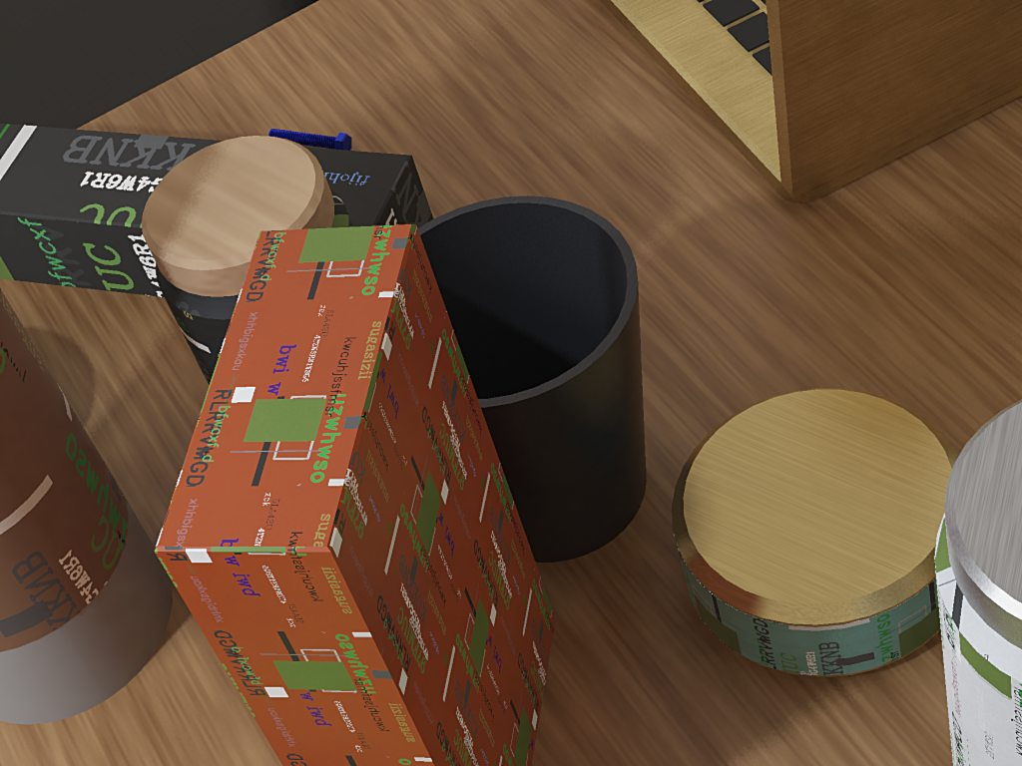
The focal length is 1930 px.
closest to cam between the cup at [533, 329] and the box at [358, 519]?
box

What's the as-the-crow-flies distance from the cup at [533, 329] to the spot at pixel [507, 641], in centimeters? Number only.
11.7

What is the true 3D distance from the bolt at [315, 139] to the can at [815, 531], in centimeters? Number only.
29.7

